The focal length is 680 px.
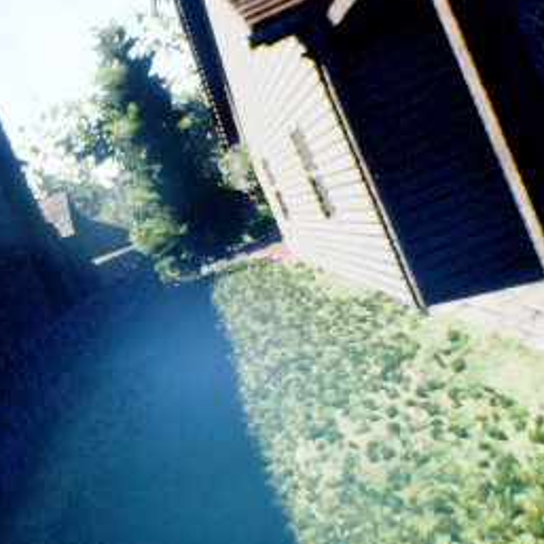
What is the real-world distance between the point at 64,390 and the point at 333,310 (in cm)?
427

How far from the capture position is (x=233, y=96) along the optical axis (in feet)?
50.1

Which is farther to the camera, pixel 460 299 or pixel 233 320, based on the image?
pixel 233 320

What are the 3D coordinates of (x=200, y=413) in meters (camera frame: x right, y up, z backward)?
(-0.77, -1.44, -6.86)

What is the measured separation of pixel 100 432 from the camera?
7.65 m

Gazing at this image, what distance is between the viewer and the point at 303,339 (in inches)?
322

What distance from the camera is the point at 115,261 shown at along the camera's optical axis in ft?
208

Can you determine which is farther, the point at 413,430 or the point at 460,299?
the point at 460,299

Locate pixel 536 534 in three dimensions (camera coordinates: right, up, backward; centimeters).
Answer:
(113, -117, -329)

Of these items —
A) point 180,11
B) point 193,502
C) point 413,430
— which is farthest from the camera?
point 180,11

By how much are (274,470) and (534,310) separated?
2.81 metres

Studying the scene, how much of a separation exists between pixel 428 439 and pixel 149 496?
216 cm

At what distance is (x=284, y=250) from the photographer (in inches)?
860

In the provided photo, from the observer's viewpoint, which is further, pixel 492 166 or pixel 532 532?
pixel 492 166

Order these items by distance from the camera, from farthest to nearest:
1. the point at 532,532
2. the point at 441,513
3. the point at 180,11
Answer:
the point at 180,11 → the point at 441,513 → the point at 532,532

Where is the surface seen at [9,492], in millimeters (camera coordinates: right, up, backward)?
(-2794, -2340, -6805)

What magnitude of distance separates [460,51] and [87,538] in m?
4.23

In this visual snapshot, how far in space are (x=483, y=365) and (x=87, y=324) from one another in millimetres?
9570

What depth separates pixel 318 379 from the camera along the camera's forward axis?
640 cm

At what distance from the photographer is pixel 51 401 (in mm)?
9214

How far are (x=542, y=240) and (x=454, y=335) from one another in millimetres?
1555

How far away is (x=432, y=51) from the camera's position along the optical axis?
7.65 m

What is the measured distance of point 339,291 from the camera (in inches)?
417
